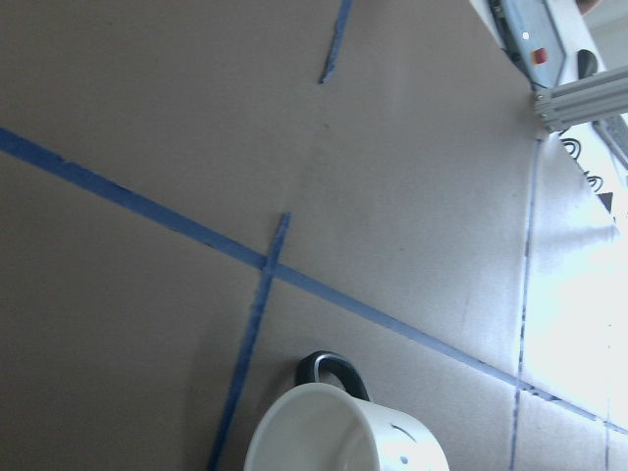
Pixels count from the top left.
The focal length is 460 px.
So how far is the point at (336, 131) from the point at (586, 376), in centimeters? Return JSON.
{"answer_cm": 62.3}

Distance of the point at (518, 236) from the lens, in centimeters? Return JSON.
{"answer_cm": 57.2}

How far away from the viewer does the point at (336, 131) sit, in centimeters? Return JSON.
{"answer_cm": 35.0}

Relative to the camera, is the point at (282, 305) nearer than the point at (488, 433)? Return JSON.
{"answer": true}

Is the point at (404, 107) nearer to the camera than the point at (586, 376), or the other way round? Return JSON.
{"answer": "point at (404, 107)"}

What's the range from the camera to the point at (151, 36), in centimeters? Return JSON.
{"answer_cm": 25.0}

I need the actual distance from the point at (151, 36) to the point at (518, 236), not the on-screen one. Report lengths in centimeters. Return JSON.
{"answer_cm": 48.5}

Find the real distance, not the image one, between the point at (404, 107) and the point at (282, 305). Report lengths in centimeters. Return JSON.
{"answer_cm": 22.9}

